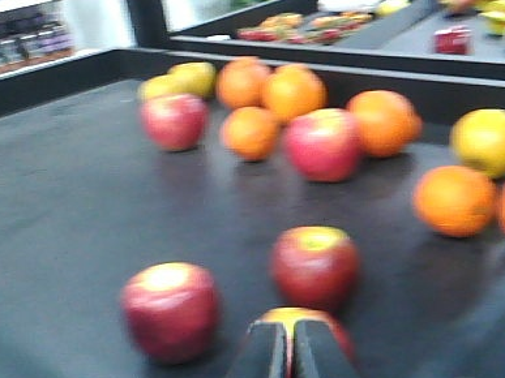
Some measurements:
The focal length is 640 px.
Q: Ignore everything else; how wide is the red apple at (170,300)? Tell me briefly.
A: Something like 2.9 inches.
